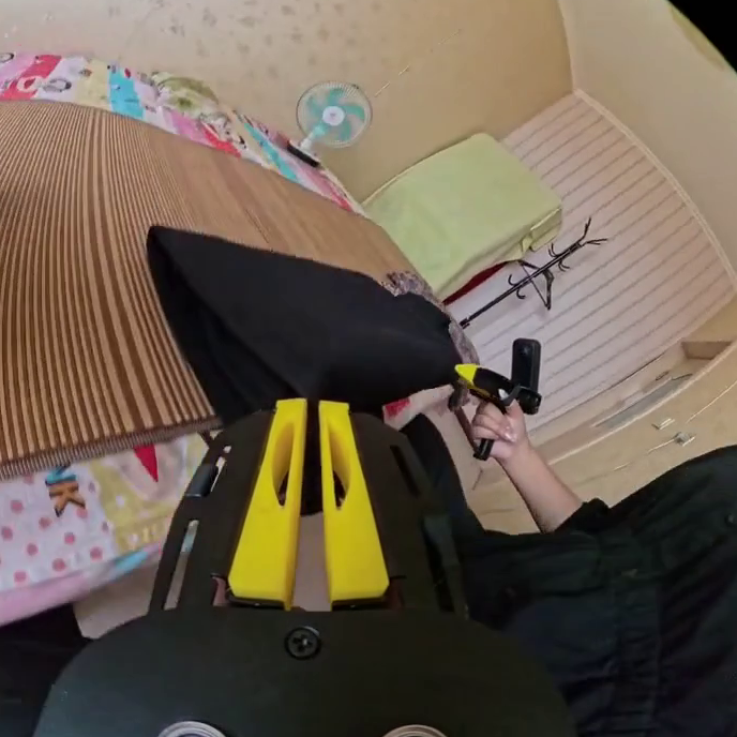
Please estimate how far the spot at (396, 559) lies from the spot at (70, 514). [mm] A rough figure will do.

223 mm

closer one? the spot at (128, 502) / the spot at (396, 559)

the spot at (396, 559)

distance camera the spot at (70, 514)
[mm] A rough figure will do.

123 mm

